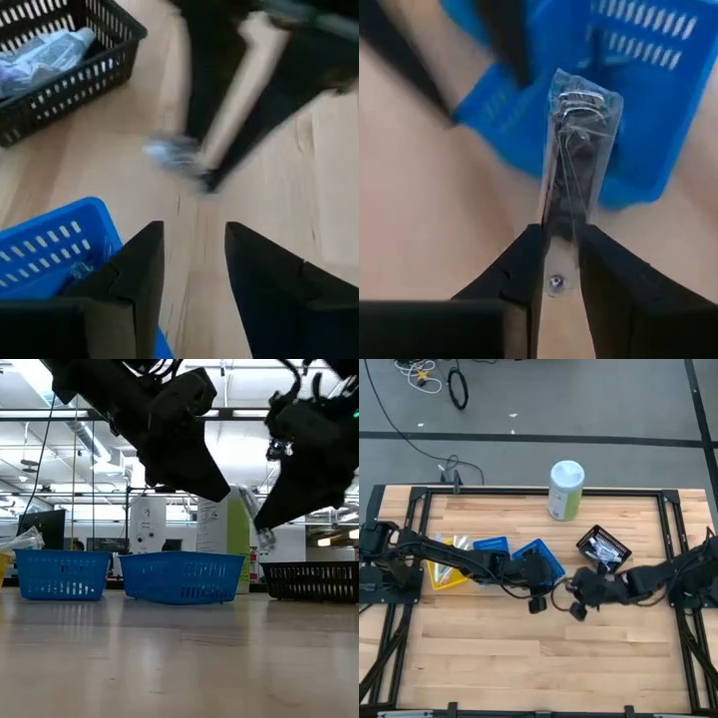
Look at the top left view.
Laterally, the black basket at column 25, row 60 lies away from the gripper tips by fourteen centimetres left.
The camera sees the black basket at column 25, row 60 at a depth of twenty-eight centimetres.
